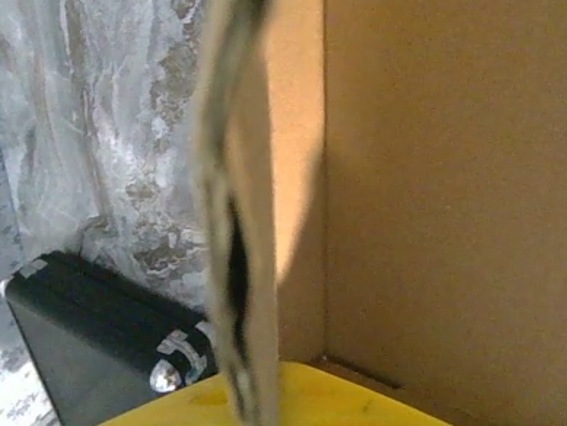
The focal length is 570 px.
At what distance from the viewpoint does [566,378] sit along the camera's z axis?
0.810 feet

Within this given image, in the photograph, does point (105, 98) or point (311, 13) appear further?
point (105, 98)

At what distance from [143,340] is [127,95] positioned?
17.8cm

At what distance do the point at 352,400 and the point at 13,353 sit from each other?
739mm

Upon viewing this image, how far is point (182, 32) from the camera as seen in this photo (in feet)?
0.989

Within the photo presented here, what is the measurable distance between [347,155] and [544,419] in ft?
0.482

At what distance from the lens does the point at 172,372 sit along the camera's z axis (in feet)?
1.304

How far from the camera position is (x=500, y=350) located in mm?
258

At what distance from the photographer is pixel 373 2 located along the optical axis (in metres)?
0.214

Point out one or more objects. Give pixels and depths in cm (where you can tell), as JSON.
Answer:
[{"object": "black case", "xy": [104, 337], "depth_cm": 42.3}, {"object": "box wall", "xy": [239, 117]}]

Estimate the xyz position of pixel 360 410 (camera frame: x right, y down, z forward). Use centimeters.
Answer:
(1.0, 2.6, 7.6)

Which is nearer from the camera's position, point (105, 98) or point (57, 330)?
point (105, 98)

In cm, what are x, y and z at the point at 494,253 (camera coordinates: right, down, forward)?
(8.6, 1.6, 23.6)

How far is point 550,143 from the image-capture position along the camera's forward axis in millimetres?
203

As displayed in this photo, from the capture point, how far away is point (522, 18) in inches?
7.40

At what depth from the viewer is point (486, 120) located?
212mm

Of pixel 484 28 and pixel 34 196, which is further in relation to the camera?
pixel 34 196

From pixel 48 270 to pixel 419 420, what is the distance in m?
0.474
